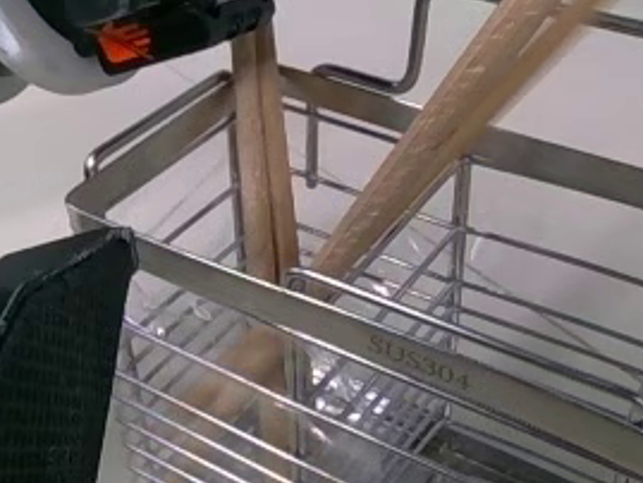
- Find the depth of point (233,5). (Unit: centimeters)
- 19.7 cm
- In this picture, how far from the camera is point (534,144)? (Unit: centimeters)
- 22.6 cm
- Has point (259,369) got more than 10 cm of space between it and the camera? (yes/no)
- yes
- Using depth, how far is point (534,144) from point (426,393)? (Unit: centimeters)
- 7.4 cm
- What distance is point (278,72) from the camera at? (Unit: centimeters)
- 25.4 cm
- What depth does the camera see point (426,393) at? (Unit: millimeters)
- 185 mm
